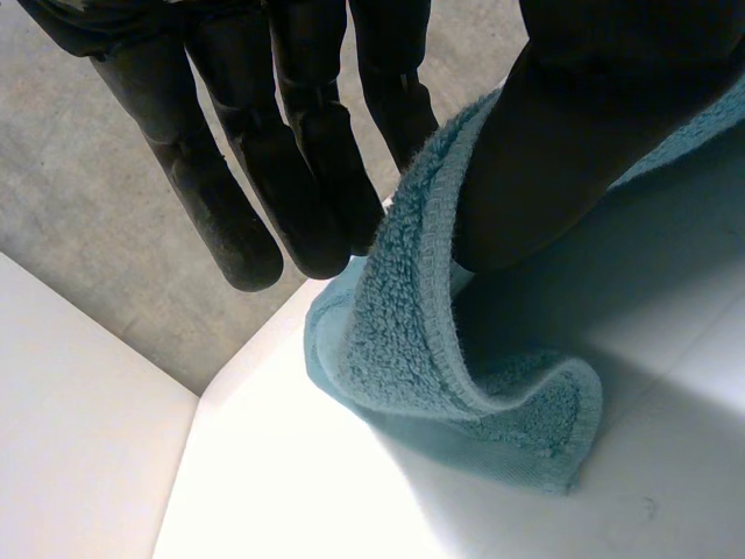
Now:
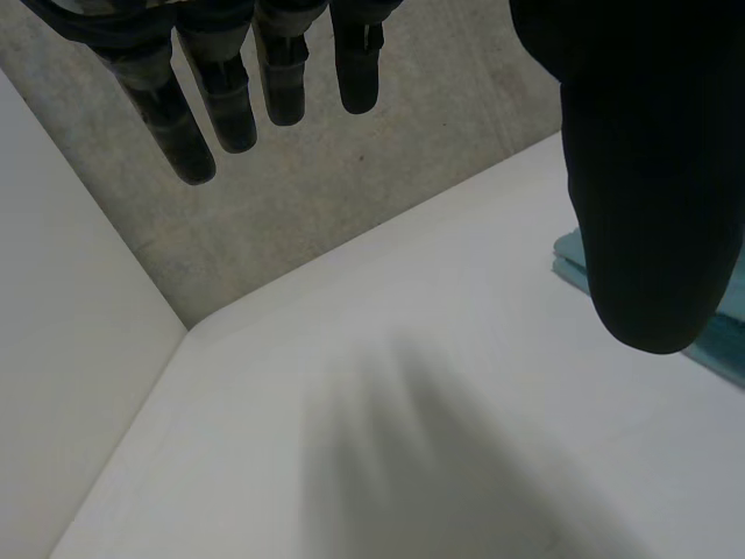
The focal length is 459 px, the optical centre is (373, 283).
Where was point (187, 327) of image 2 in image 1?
[198, 394]
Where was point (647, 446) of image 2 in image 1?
[719, 362]
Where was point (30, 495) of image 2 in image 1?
out of view
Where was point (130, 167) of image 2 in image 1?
[89, 253]
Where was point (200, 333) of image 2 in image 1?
[212, 396]
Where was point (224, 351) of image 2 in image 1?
[237, 406]
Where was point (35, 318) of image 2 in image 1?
[29, 437]
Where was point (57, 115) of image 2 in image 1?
out of view
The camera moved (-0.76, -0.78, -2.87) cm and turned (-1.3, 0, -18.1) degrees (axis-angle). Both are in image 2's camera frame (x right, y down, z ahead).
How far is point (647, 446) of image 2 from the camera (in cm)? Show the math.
Match in image 1: (719, 362)
Lens distortion: small
Corrected for the turn = (719, 362) rotated by (1.3, 0, 18.1) degrees = (677, 454)
Disparity in x = 677 − 647 = 30 px
Pixels from centre = 677 − 373 = 304 px
Depth = (focal length × move right − pixels from centre × move ahead) / disparity = (459 × (-0.76) − 304 × (-2.87)) / 30 = (-348.84 − (-872.48)) / 30 = 523.64 / 30 = 17.5 cm
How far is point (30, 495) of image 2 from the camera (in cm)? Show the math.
Match in image 1: out of view, so can't triangulate
Depth ≈ 32.8 cm
